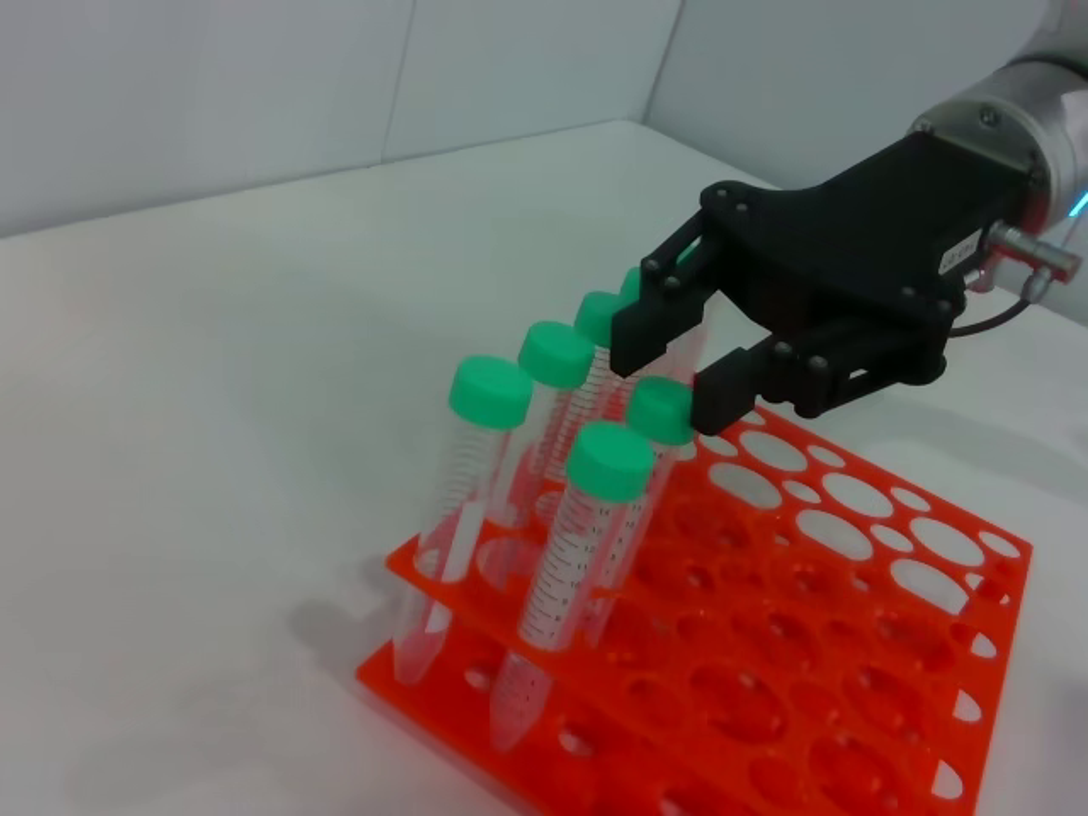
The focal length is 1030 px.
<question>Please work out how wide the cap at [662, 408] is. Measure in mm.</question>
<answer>18 millimetres</answer>
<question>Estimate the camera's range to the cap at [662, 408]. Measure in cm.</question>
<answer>28.9 centimetres</answer>
